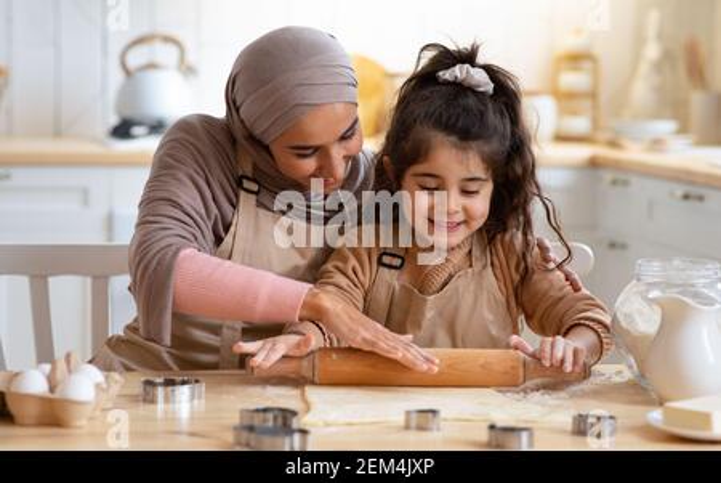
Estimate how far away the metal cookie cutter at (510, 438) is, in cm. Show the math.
Opposite edges: (487, 435), (533, 439)
True size parallel to the image plane ~ 4.8 cm
Size in the image = sqrt((533 - 487)**2 + (439 - 435)**2) = 46 px
Focal length ~ 1920 px
Depth = focal length * true size / size in the image = 1920 * 4.8 / 46 = 200.3 cm
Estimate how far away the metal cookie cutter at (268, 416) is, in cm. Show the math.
Opposite edges: (239, 415), (298, 418)
True size parallel to the image plane ~ 6.3 cm
Size in the image = sqrt((298 - 239)**2 + (418 - 415)**2) = 59 px
Depth = focal length * true size / size in the image = 1920 * 6.3 / 59 = 205.0 cm
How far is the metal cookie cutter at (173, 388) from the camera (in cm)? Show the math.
Opposite edges: (142, 390), (204, 390)
True size parallel to the image plane ~ 7.1 cm
Size in the image = 204 - 142 = 62 px
Depth = focal length * true size / size in the image = 1920 * 7.1 / 62 = 219.9 cm
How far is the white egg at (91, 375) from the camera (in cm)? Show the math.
Opposite edges: (76, 366), (104, 381)
True size parallel to the image plane ~ 3.4 cm
Size in the image = sqrt((104 - 76)**2 + (381 - 366)**2) = 32 px
Depth = focal length * true size / size in the image = 1920 * 3.4 / 32 = 204.0 cm
